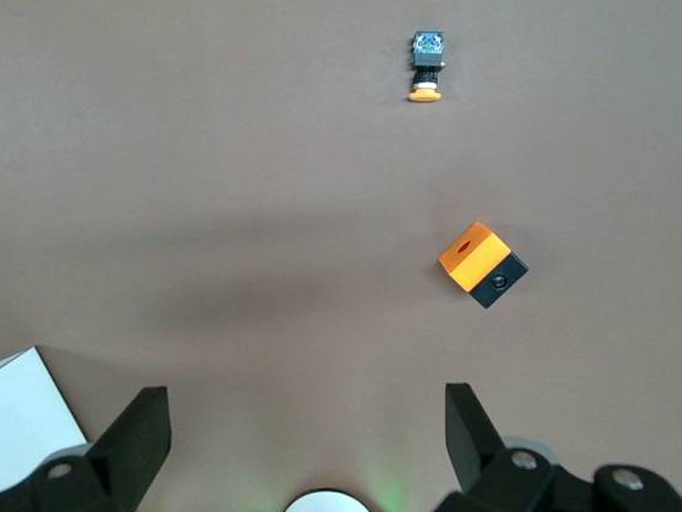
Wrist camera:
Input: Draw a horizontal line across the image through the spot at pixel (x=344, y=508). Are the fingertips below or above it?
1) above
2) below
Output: 1)
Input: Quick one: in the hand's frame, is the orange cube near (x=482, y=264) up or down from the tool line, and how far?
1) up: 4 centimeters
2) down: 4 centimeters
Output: 2)
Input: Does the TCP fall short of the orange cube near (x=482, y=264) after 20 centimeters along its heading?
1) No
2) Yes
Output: 2)
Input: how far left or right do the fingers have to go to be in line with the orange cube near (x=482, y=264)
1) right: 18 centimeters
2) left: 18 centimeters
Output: 1)
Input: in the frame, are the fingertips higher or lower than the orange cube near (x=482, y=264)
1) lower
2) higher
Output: 1)
